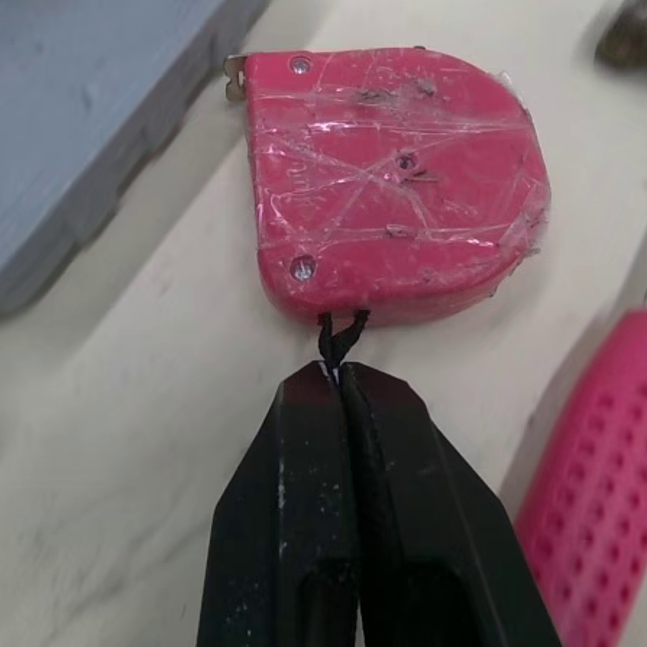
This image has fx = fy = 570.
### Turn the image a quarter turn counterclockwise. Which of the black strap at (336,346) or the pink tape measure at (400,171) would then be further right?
the black strap

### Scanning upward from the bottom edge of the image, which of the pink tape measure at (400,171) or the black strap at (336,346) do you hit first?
the black strap

